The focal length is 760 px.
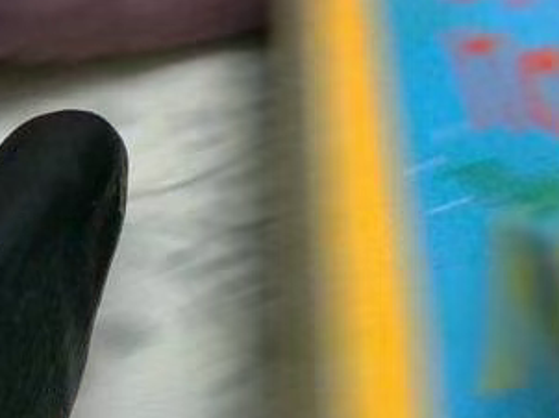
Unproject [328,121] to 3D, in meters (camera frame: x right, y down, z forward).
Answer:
(0.008, -0.014, 0.115)

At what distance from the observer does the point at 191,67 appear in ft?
0.42

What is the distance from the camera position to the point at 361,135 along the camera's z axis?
4.55 inches

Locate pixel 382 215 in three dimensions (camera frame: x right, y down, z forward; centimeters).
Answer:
(1.5, 0.1, 11.1)

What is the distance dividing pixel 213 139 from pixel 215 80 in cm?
1.1

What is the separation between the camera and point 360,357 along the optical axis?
0.10 meters

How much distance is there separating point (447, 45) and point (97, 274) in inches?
2.93

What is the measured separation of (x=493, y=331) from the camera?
11.1 centimetres

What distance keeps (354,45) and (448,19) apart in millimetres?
25

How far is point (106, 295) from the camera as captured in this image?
0.372ft

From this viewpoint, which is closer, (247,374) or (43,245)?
(43,245)

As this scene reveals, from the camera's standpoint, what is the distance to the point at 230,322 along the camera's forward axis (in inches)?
4.49

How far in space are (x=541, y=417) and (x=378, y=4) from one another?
71 millimetres

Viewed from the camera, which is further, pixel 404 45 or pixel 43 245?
pixel 404 45

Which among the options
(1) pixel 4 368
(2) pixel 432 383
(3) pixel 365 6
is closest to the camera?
(1) pixel 4 368

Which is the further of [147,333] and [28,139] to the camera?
[147,333]

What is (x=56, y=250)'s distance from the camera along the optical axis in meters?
0.08

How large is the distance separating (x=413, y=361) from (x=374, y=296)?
0.033 ft

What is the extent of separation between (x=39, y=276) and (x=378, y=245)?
0.05m

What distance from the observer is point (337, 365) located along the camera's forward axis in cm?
10.2

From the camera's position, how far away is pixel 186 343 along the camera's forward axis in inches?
4.40

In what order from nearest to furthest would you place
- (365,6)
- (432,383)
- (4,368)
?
(4,368)
(432,383)
(365,6)

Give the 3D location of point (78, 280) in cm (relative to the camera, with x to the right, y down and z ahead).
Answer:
(-2.2, 0.8, 8.5)
